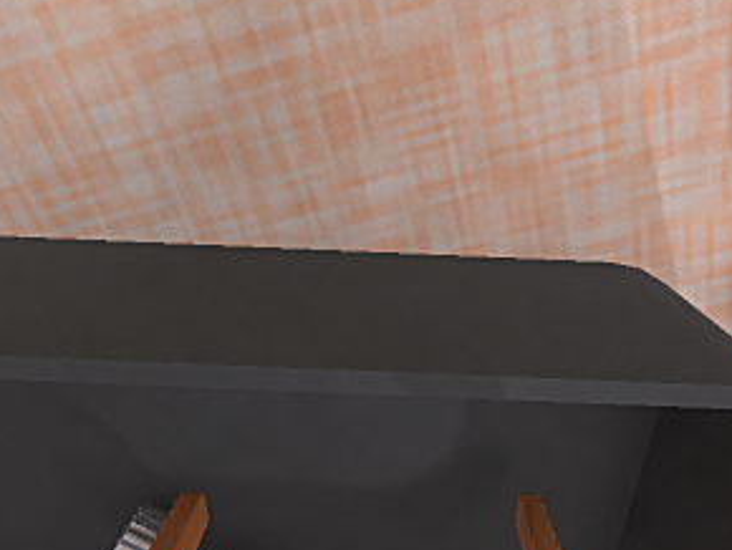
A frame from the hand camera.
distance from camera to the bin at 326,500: 150 millimeters
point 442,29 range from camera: 113 millimeters
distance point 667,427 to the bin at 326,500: 94 millimeters
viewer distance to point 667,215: 121 millimeters
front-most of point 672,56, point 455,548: point 672,56
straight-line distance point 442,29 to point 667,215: 64 millimeters
